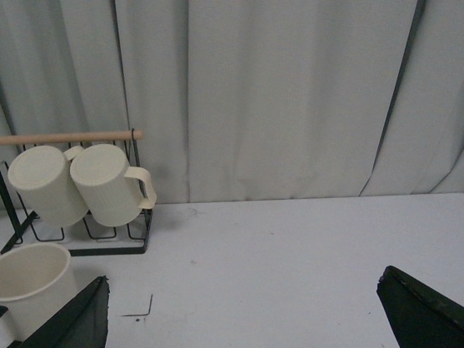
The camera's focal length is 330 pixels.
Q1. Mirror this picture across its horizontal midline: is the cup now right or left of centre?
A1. left

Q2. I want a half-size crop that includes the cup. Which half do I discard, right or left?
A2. right

